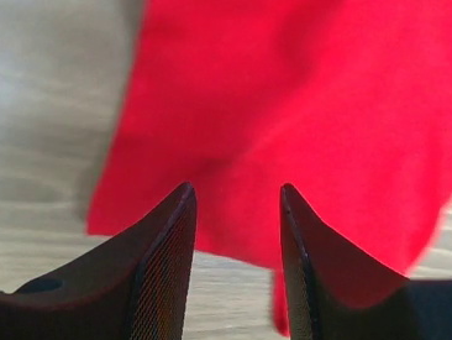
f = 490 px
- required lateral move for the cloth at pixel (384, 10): Right
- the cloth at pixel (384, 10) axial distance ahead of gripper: 81 mm
